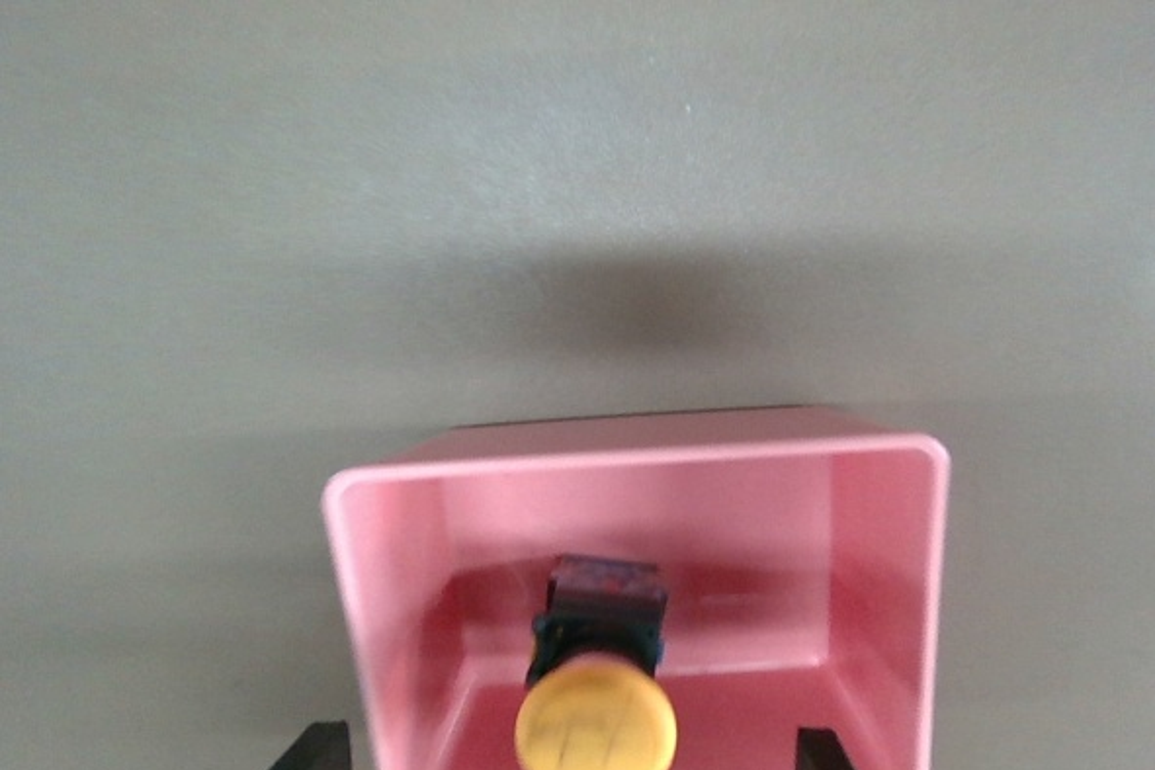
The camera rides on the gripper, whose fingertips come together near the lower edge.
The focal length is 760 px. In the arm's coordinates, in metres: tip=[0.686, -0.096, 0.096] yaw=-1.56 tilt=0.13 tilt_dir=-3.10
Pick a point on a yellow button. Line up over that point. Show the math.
Yellow button: at (597, 724)
Going straight down, the gripper lands at: (583, 712)
Offset right in the picture ≈ 0.003 m
Offset up in the picture ≈ -0.003 m
Picture right, in the arm's axes = (cos(yaw), sin(yaw)) = (cos(-1.56), sin(-1.56)) = (0.011, -1.000)
Picture up, in the arm's axes = (-sin(yaw), cos(yaw)) = (1.000, 0.011)
Move = offset right * picture right + offset up * picture up = 0.003 * (0.011, -1.000) + (-0.003) * (1.000, 0.011) = (-0.003, -0.003) m
New position = tip + move = (0.686, -0.096) + (-0.003, -0.003) = (0.683, -0.099) m
Length of the move = sqrt((-0.003)^2 + (-0.003)^2) = 0.004 m
Lined up before the move (within 0.02 m)? 0.004 < 0.02, so yes
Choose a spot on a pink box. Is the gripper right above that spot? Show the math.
Pink box: at (788, 522)
Going straight down, the gripper lands at: (583, 712)
Offset right in the picture ≈ 0.065 m
Offset up in the picture ≈ 0.018 m
Picture right, in the arm's axes = (cos(yaw), sin(yaw)) = (cos(-1.56), sin(-1.56)) = (0.011, -1.000)
Picture up, in the arm's axes = (-sin(yaw), cos(yaw)) = (1.000, 0.011)
Move = offset right * picture right + offset up * picture up = 0.065 * (0.011, -1.000) + 0.018 * (1.000, 0.011) = (0.019, -0.065) m
New position = tip + move = (0.686, -0.096) + (0.019, -0.065) = (0.705, -0.161) m
Length of the move = sqrt(0.019^2 + (-0.065)^2) = 0.068 m
Lined up (within 0.02 m)? 0.068 >= 0.02, so no
